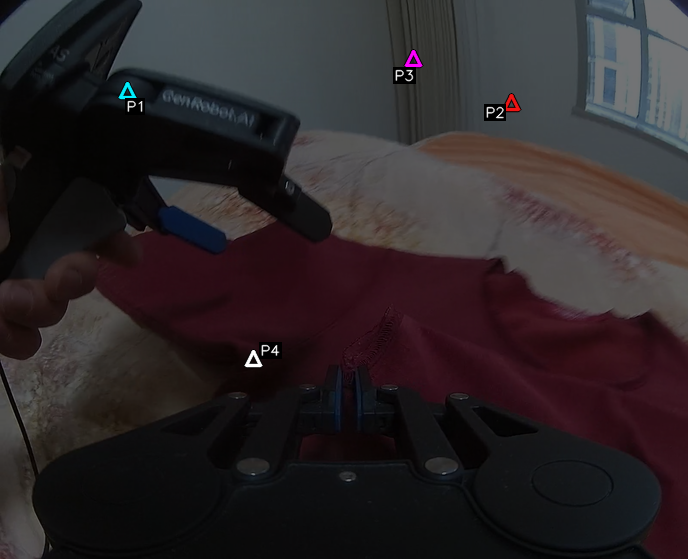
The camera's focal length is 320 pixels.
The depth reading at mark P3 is 1.77 m.
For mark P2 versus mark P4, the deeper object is mark P2.
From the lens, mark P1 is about 0.07 m away.
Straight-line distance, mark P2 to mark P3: 0.74 m.
